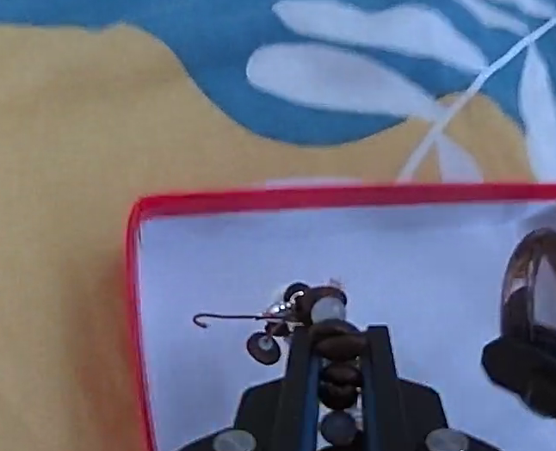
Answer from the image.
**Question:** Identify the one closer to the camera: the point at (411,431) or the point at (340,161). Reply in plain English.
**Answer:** The point at (411,431), by the look of it.

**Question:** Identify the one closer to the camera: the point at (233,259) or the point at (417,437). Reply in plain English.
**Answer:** The point at (417,437), by the look of it.

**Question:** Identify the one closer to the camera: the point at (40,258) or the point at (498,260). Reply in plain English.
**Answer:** The point at (40,258), by the look of it.

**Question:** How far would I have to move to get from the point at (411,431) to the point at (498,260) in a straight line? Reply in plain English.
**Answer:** It comes to 16.7 centimeters.

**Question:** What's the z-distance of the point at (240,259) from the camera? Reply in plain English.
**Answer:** Roughly 20.1 centimeters.

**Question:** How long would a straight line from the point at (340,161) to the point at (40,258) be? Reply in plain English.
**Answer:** It comes to 13.2 centimeters.

